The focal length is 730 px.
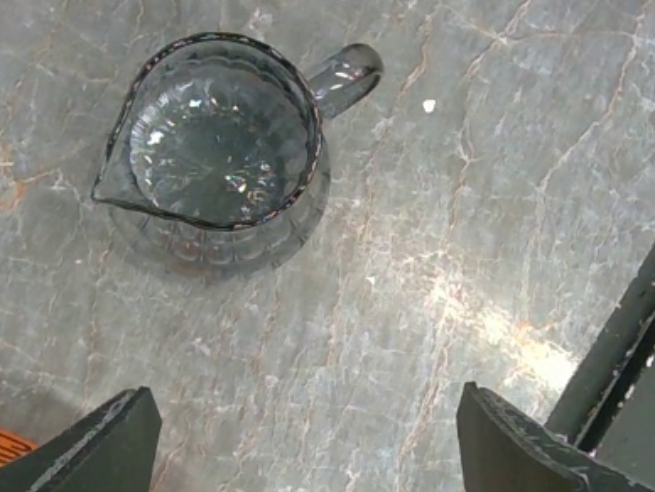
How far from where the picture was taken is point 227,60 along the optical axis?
1.038 feet

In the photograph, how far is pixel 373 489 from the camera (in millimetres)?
375

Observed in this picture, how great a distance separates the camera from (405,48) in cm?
40.2

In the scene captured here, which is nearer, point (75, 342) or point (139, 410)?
point (139, 410)

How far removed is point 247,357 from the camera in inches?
14.59

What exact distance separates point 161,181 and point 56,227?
0.184ft

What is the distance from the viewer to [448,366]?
1.277 ft

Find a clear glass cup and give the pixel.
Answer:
(220,149)

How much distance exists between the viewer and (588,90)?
0.419 m

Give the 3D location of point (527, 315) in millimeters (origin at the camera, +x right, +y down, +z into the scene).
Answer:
(109, 38, 400)

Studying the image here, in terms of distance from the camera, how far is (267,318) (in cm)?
37.4

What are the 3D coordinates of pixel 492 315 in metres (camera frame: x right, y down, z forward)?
(0.089, 0.038, 0.396)

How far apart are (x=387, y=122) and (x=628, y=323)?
17.7 centimetres

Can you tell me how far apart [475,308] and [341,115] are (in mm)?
125

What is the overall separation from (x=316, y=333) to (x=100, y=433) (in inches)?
10.63

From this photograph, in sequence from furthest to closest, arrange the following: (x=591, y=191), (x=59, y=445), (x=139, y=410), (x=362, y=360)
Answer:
(x=591, y=191), (x=362, y=360), (x=139, y=410), (x=59, y=445)

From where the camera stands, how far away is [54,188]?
36.2 cm

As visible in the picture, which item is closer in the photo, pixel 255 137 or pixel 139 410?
pixel 139 410
